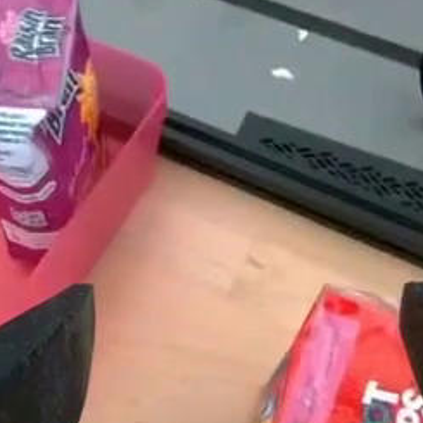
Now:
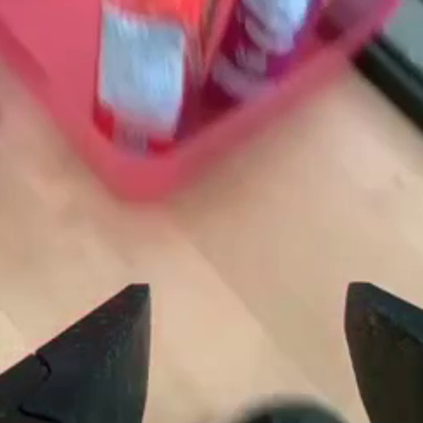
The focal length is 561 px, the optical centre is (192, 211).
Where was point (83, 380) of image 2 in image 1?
on the gripper
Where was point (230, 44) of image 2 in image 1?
[1, 209]
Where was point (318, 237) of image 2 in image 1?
[189, 362]
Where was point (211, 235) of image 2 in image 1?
hidden
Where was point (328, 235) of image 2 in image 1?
[199, 355]
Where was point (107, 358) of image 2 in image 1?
on the gripper
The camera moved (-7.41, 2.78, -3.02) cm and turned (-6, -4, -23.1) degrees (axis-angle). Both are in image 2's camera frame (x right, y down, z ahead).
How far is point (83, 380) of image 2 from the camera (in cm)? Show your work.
Same point in image 1: it moves with the camera, so can't triangulate
Depth by eye: about 6.7 cm
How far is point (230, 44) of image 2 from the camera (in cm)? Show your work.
Same point in image 1: (1, 209)
Lens distortion: small
Corrected for the turn = (1, 209) rotated by (6, 4, 23.1) degrees = (68, 85)
Parallax in x = 68 - 230 = -162 px
Pixels from centre = 68 - 192 = -124 px
Depth = (focal length * move right - pixels from centre * move ahead) / parallax = (561 * (-7.41) - (-124) * (-3.02)) / (-162) = (-4157.01 - 374.48) / (-162) = -4531.49 / (-162) = 28.0 cm
